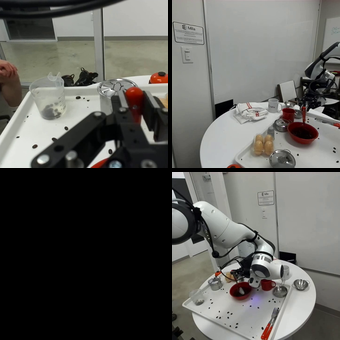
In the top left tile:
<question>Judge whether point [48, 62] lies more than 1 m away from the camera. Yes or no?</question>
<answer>yes</answer>
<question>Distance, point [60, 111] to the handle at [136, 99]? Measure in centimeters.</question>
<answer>about 29.9 cm</answer>
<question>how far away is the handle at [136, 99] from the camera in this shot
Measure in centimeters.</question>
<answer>about 15.6 cm</answer>
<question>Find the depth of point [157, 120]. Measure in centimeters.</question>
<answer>about 12.5 cm</answer>
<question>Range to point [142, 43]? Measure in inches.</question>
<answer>about 119.3 in</answer>
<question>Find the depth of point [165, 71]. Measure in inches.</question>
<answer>about 83.4 in</answer>
